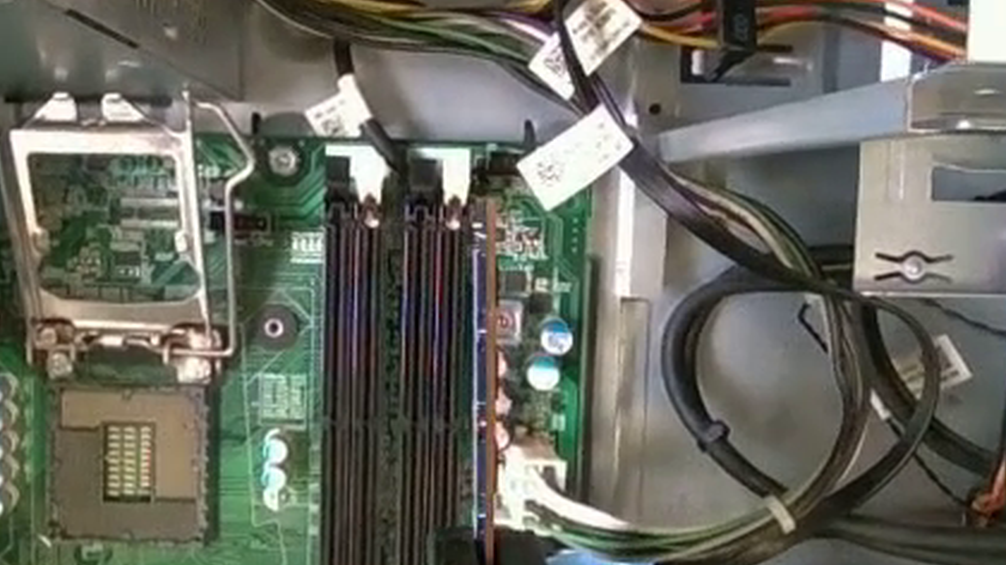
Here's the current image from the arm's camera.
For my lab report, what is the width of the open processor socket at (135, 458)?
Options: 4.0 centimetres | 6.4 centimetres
4.0 centimetres
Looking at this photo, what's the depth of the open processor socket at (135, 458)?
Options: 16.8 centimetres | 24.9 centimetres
24.9 centimetres
